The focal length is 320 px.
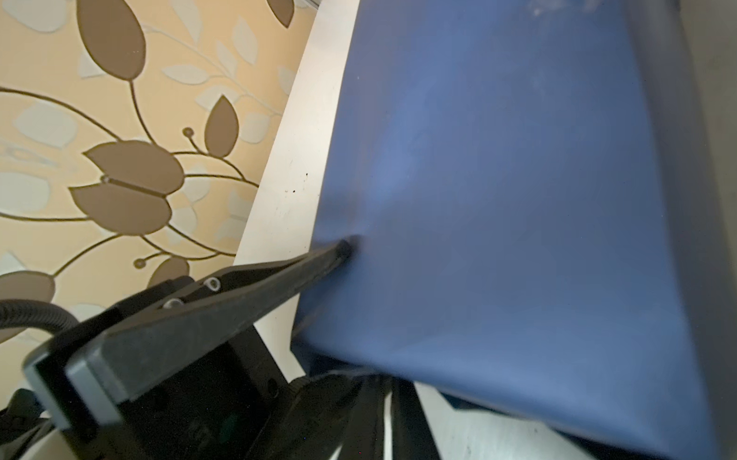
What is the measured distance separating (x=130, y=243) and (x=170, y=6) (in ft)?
1.30

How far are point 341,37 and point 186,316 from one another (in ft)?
1.45

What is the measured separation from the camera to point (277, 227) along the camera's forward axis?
0.44m

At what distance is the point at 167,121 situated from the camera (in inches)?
22.62

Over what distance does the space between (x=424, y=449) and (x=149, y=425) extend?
92mm

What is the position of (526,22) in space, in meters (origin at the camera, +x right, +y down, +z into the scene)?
(0.038, -0.046, 0.069)

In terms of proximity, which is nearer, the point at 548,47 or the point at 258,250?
the point at 548,47

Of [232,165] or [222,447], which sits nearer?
[222,447]

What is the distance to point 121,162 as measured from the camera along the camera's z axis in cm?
55.3

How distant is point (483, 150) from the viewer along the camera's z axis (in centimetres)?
7.1

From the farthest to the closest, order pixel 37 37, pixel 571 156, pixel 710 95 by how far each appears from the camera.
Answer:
1. pixel 37 37
2. pixel 710 95
3. pixel 571 156

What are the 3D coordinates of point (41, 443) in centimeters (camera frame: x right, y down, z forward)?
(-9.9, 6.0, 10.8)

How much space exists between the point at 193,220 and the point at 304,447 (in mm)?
602

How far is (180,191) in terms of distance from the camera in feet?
1.98

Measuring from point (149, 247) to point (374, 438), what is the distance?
25.61 inches

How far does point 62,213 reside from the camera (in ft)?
1.73

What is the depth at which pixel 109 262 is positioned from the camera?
567mm

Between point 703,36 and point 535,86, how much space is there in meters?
0.10

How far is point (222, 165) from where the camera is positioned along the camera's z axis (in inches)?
24.83

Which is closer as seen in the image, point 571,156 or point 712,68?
point 571,156

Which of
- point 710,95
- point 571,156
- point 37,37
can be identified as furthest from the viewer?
point 37,37

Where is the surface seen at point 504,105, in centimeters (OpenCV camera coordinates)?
(3.2, -2.7, 6.9)

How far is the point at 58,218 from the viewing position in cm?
52.5
